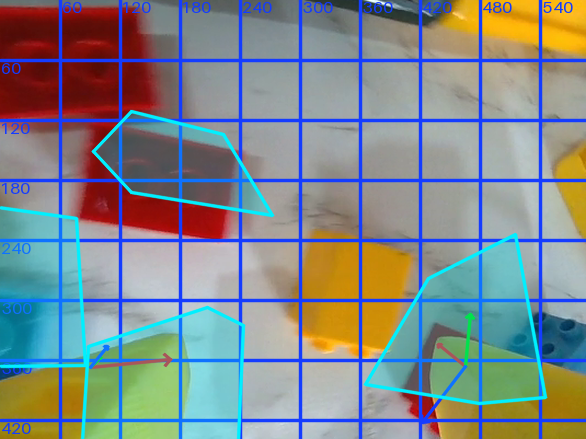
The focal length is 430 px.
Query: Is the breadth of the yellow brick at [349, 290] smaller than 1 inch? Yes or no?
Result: No
